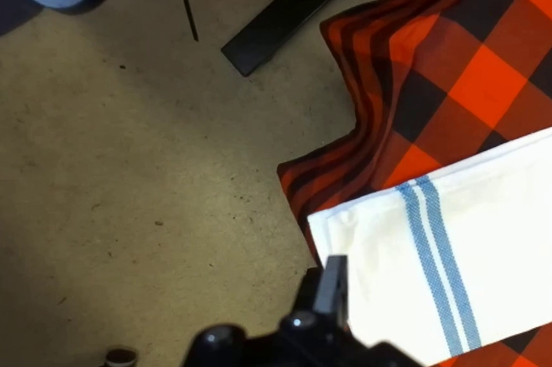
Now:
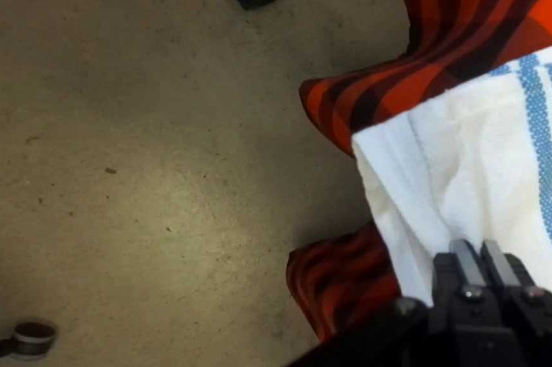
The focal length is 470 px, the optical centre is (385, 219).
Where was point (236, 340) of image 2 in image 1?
hidden
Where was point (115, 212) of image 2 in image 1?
[167, 256]
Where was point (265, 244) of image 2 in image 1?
[292, 268]
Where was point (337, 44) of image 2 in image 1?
[331, 88]
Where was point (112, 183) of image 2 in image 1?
[161, 233]
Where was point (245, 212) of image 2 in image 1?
[271, 243]
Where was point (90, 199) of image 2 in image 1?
[146, 248]
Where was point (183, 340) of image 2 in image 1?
hidden
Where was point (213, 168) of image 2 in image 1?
[240, 210]
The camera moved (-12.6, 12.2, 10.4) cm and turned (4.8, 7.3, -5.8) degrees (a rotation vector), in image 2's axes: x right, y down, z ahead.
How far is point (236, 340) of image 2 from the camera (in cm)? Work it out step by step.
Same point in image 1: hidden, so can't triangulate
Depth ≈ 93.6 cm
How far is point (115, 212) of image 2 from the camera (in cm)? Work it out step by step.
Same point in image 1: (167, 256)
Lens distortion: small
Corrected for the turn = (167, 256) rotated by (-4.8, -7.3, 5.8) degrees = (82, 273)
Parallax in y = 273 - 212 = 61 px
Pixels from centre = 273 - 219 = 54 px
Depth = (focal length · move down - pixels from centre · move ahead) / parallax = (470 · 12.2 - 54 · 10.4) / 61 = (5734 - 561.6) / 61 = 5172.4 / 61 = 84.8 cm
